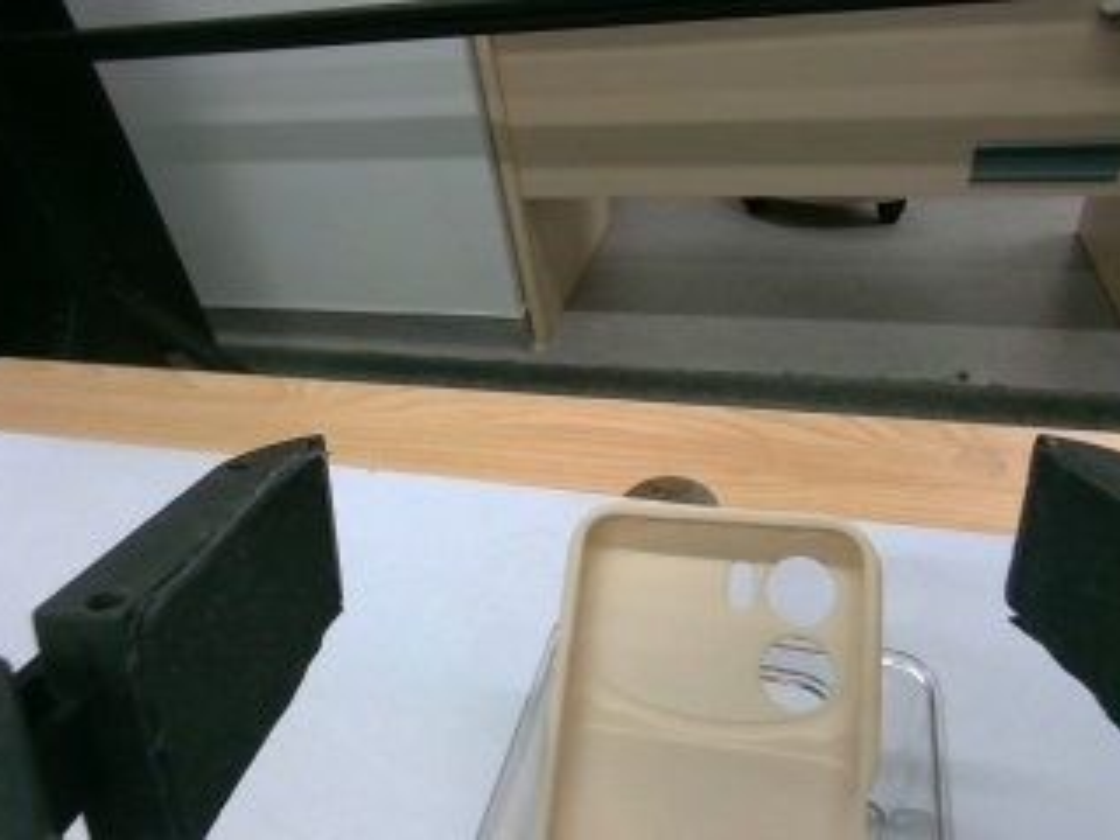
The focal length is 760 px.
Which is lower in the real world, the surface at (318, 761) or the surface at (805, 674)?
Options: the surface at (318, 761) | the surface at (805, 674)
the surface at (318, 761)
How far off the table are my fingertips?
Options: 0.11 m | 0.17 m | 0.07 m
0.17 m
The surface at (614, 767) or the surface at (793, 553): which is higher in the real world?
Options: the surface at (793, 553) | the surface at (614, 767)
the surface at (793, 553)
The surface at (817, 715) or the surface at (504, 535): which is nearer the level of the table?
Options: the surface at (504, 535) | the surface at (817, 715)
the surface at (504, 535)
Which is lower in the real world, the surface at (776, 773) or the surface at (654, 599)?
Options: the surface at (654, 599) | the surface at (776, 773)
the surface at (776, 773)
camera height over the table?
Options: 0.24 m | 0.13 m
0.24 m
